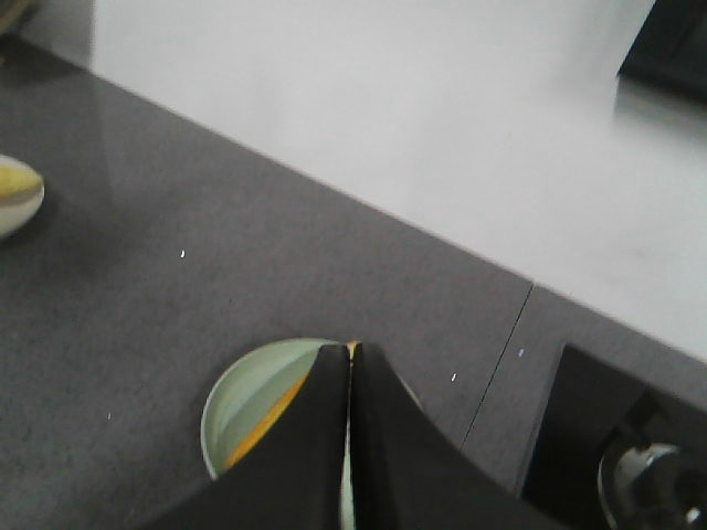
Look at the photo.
<question>The spot at pixel (530, 281) is it farther from camera than the spot at pixel (678, 72)? Reply YES or NO.</question>
<answer>YES</answer>
<question>The spot at pixel (630, 422) is it farther from camera than the spot at pixel (319, 149)? Reply YES or NO.</question>
<answer>NO</answer>
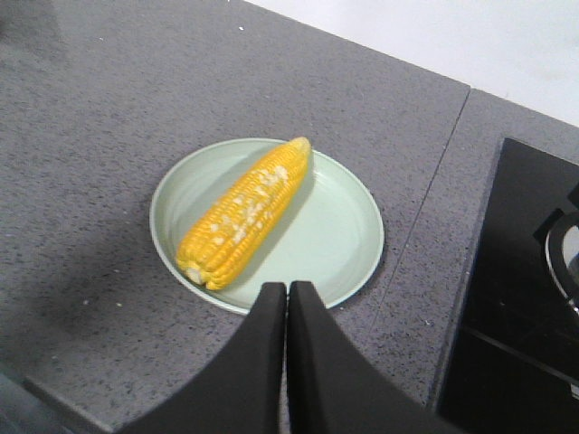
<question>The spot at pixel (265, 179) is it farther from camera than the spot at pixel (528, 19)? Reply YES or NO.</question>
<answer>NO</answer>
<question>The spot at pixel (176, 289) is it farther from camera than the spot at pixel (470, 137)? Reply YES or NO.</question>
<answer>NO</answer>
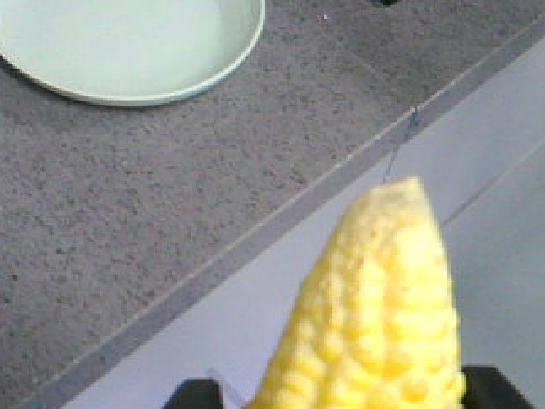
<question>The spot at pixel (235, 125) is it farther from camera than the spot at pixel (402, 215)? Reply YES or NO.</question>
<answer>YES</answer>
<question>The spot at pixel (216, 406) is it farther from camera than the spot at pixel (282, 132)? Reply YES or NO.</question>
<answer>NO</answer>
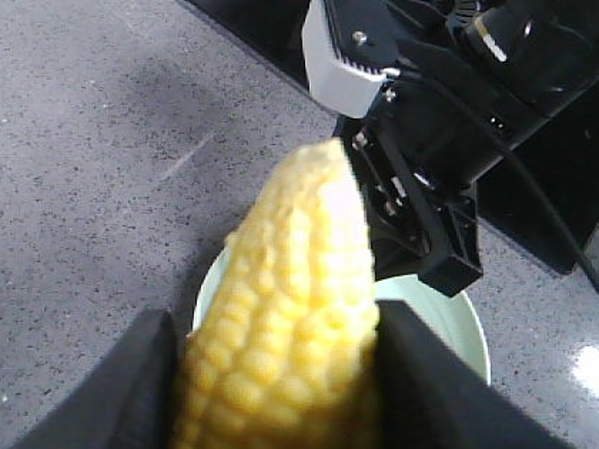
<question>The spot at pixel (352, 426) is it farther from camera than the spot at pixel (141, 304)? Reply YES or NO.</question>
<answer>NO</answer>
<question>The spot at pixel (264, 349) is it farther from camera than the spot at pixel (484, 231)? Reply YES or NO.</question>
<answer>NO</answer>
